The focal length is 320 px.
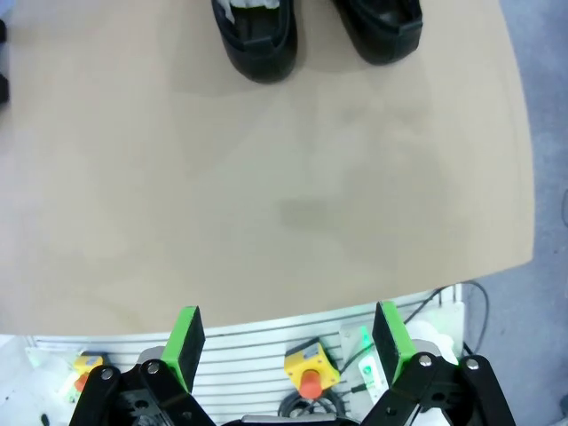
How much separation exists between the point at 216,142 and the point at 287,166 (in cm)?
8.7

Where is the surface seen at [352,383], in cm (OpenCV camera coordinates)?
(13.2, 31.6, 55.1)

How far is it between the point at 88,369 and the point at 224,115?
0.599m

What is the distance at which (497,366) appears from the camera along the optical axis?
1396 mm

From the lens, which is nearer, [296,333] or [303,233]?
[303,233]

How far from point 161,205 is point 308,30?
0.273 meters

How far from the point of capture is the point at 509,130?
0.336 metres

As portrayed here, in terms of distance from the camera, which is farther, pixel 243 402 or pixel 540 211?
pixel 540 211

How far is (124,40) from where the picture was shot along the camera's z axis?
334 millimetres

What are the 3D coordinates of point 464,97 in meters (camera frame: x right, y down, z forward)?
(0.221, -0.149, 0.332)

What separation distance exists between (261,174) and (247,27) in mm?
165

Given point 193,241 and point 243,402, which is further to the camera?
point 243,402

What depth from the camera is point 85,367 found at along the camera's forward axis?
0.551m

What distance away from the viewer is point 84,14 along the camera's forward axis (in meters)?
0.324

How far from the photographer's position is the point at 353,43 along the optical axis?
32.5cm

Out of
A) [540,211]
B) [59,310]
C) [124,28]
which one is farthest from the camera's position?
[540,211]

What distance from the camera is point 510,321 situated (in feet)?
4.357

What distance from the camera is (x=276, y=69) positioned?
286 mm

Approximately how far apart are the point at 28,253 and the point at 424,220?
23.34 inches

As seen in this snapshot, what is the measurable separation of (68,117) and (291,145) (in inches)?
12.19

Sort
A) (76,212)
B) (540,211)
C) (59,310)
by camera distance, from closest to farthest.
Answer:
(76,212) < (59,310) < (540,211)

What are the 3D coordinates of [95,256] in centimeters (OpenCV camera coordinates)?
(-26.6, 5.4, 39.9)

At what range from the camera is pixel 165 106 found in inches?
13.85
